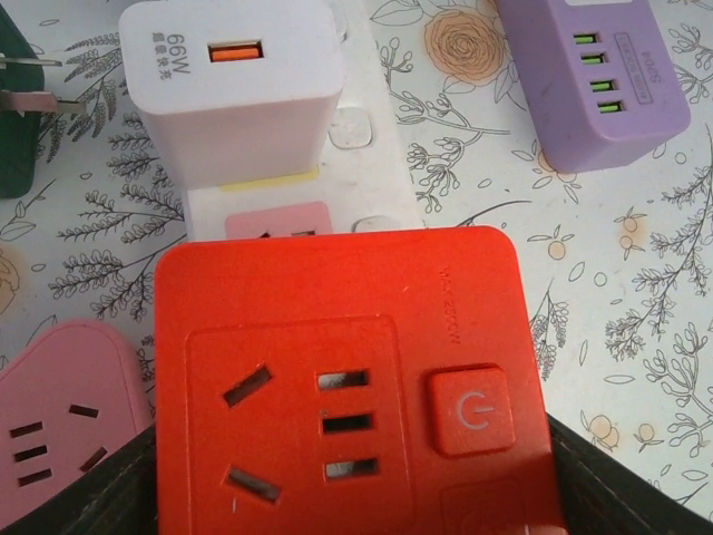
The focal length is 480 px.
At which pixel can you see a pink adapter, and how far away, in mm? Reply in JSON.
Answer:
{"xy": [16, 436], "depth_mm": 126}

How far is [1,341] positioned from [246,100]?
126 millimetres

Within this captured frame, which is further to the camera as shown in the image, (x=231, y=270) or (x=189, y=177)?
(x=189, y=177)

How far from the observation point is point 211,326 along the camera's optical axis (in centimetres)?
7.0

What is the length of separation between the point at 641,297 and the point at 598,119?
3.11 inches

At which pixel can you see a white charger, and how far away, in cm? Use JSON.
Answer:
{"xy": [228, 90], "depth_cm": 10.9}

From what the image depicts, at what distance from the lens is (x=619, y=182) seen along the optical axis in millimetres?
222

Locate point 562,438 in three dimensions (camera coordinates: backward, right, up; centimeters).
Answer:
(-7.7, 3.2, -2.7)

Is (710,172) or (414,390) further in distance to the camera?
(710,172)

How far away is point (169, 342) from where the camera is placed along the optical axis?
0.226 ft

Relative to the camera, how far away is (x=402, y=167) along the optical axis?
0.557ft

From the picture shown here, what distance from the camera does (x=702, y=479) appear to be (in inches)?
7.77

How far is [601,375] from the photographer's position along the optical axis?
0.653 ft

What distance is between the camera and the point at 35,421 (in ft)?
0.420

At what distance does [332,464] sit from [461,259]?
0.122ft

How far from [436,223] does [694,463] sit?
144 mm

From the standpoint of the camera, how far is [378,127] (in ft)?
0.562

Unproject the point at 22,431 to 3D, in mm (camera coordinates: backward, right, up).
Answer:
(-127, -90, -44)
